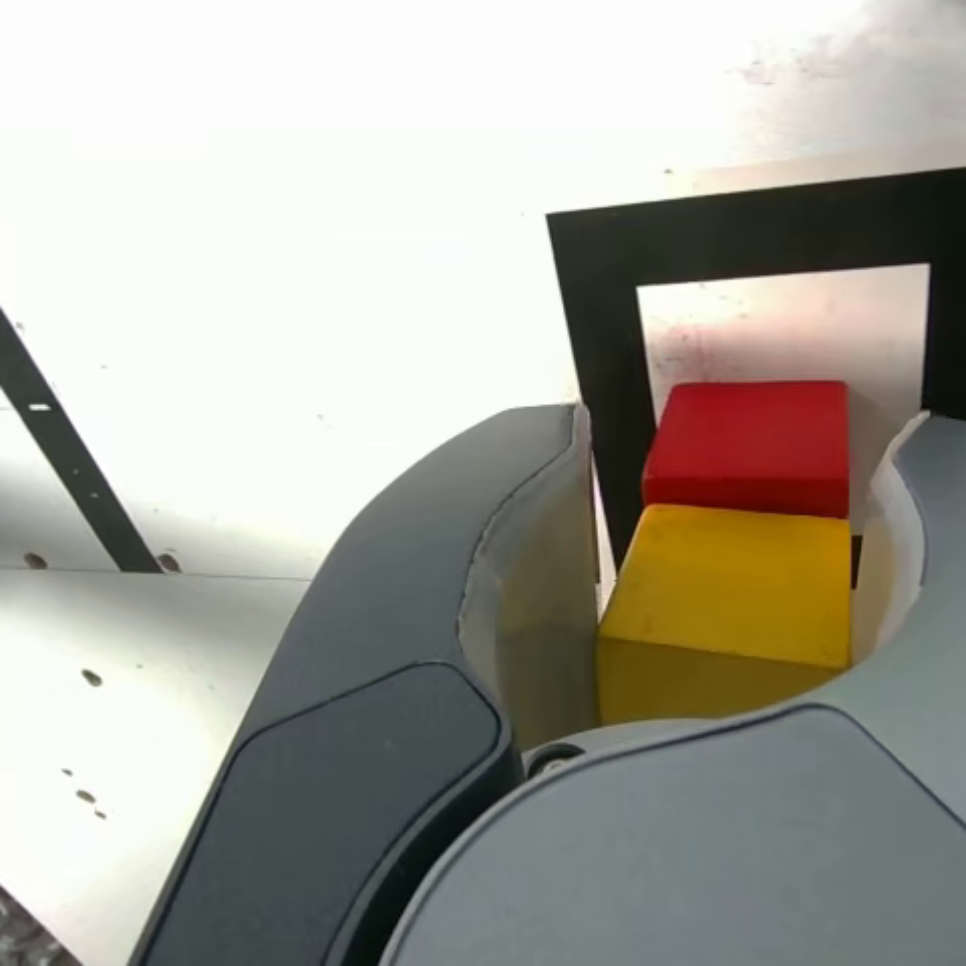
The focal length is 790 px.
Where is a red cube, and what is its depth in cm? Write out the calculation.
Location: (751, 449)
Endpoints: (651, 449), (848, 449)
Apparent size = 848 - 651 = 197 px
Actual size ≈ 4.0 cm
Distance = focal length * actual size / apparent size = 790 * 4.0 / 197 = 16.0 cm
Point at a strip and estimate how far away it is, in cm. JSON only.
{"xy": [29, 411], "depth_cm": 24.9}
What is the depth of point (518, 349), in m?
0.194
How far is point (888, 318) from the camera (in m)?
0.168
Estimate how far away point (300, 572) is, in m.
0.262
